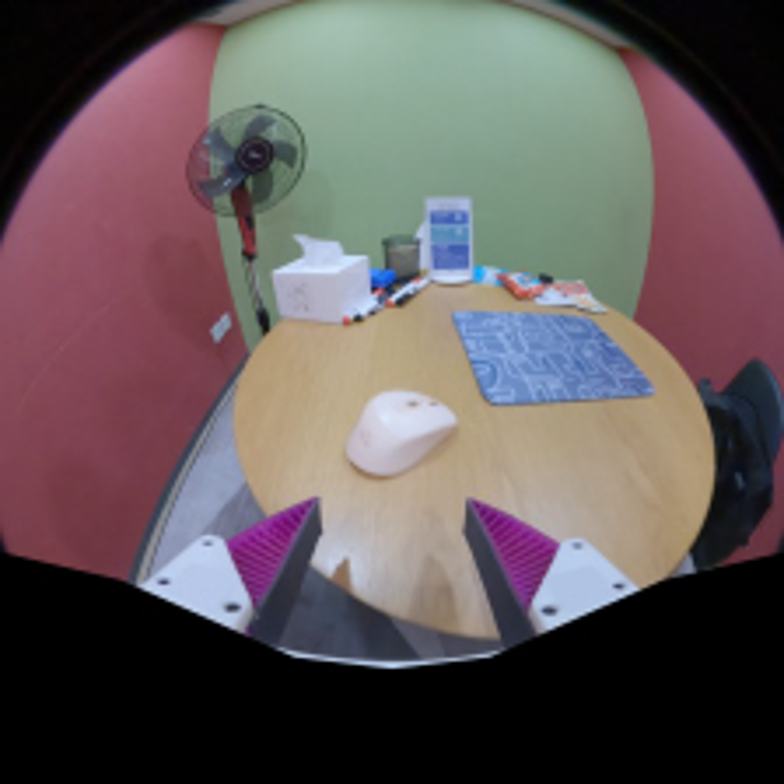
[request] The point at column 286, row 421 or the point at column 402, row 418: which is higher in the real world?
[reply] The point at column 402, row 418
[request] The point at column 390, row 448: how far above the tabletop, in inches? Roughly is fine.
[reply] 1 inch
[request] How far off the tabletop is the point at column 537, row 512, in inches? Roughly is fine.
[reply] 0 inches
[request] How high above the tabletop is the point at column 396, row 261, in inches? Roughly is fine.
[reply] 2 inches
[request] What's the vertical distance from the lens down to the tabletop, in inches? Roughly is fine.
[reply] 9 inches
